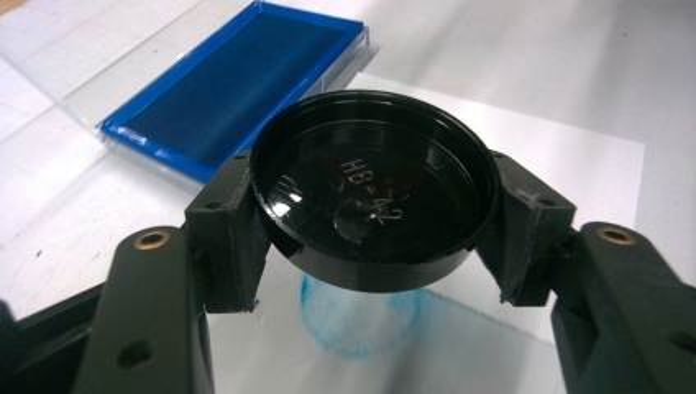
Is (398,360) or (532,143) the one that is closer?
(398,360)

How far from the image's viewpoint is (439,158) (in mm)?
103

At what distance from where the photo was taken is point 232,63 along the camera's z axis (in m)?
0.206

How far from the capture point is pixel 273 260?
0.147 m

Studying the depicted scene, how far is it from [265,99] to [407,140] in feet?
0.342

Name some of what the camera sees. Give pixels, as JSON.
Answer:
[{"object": "round black cap", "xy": [373, 187]}]

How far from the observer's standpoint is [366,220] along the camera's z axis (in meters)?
0.086

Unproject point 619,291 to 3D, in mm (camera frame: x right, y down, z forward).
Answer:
(42, 14, 54)

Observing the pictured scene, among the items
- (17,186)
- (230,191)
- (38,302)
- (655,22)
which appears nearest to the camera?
(230,191)

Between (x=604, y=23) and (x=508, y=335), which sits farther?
(x=604, y=23)

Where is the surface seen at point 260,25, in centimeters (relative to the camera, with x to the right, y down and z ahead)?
(-5.6, -11.0, 22.6)

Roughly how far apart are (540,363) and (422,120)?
0.289 feet

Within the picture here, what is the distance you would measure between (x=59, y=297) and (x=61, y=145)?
0.101 meters

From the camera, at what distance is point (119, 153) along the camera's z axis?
0.193m

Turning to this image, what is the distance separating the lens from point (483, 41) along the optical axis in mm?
216

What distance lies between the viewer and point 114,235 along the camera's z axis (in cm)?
16.3

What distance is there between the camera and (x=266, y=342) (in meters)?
0.129

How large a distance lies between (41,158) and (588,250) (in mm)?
256
